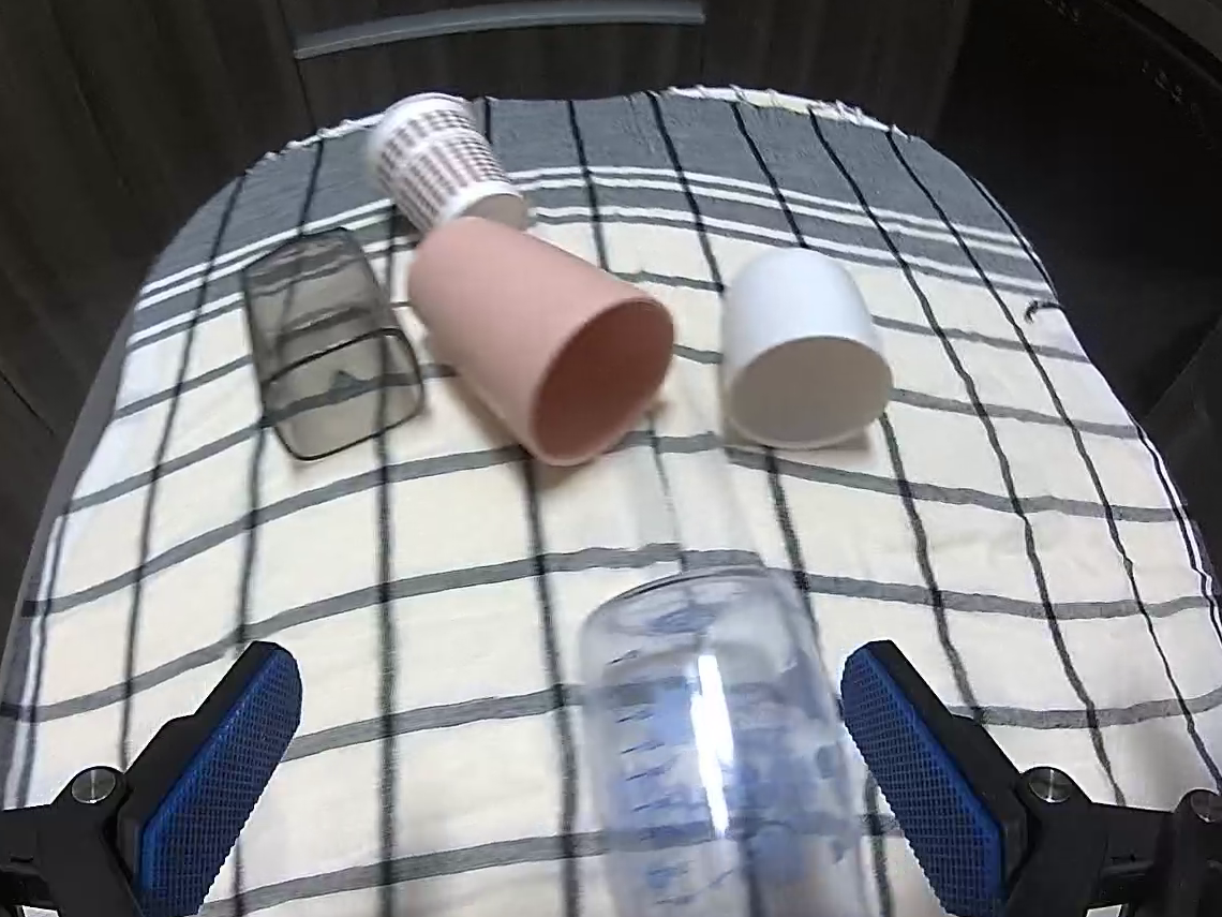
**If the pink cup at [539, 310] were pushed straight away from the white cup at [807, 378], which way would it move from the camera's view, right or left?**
Left.

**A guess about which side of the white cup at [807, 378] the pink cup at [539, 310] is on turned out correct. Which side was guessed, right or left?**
Left.

